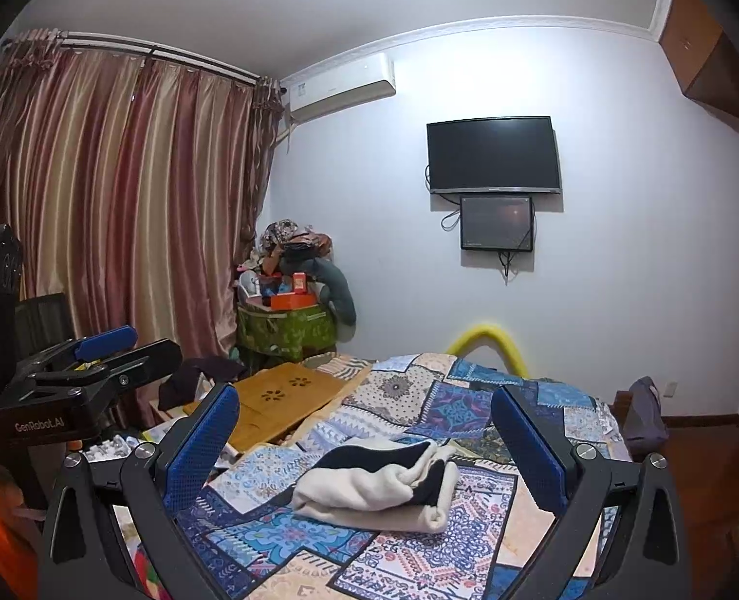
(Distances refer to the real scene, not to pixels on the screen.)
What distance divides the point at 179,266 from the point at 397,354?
148.0 centimetres

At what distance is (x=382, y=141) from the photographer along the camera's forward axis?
1.757 meters

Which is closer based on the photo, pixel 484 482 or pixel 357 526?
pixel 357 526

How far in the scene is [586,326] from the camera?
4.296 ft

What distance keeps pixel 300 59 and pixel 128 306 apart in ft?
7.101

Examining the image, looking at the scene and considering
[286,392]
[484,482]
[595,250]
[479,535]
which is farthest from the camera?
[595,250]

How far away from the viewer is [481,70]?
1.345 meters

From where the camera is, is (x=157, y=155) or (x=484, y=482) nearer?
(x=484, y=482)

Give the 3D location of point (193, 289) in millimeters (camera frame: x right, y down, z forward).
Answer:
(-1085, -70, 1637)

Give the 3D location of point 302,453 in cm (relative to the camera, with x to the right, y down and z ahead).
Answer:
(-14.4, 33.3, 57.9)

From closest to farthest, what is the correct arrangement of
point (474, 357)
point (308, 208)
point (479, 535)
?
point (479, 535)
point (474, 357)
point (308, 208)

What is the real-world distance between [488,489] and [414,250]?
1.501m

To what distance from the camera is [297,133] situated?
2.099 m

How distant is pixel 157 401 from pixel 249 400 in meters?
0.614

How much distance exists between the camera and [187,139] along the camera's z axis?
152.0 cm

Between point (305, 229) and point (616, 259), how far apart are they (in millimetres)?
1952

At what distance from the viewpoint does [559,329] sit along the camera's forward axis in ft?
4.569

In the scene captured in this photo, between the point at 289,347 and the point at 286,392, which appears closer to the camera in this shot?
the point at 286,392

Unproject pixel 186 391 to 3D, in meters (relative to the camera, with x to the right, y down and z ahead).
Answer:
(-0.695, 0.348, 0.953)

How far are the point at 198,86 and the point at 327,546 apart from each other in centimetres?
247.3

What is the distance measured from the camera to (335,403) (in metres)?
0.847

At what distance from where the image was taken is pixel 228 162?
186.7 cm

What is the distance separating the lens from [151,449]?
66mm
